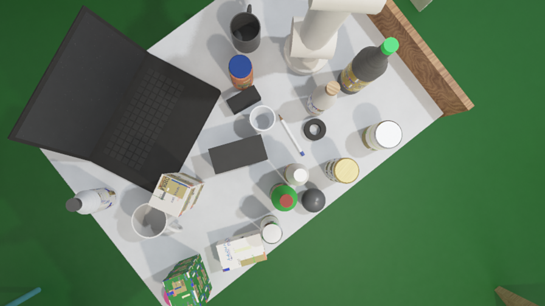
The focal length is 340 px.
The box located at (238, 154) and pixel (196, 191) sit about 140mm from each other.
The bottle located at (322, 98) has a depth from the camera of 804mm.
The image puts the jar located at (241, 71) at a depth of 829mm.
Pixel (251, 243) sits 891mm from the camera.
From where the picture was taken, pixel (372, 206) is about 1865mm away.
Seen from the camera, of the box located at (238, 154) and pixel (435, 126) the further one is pixel (435, 126).
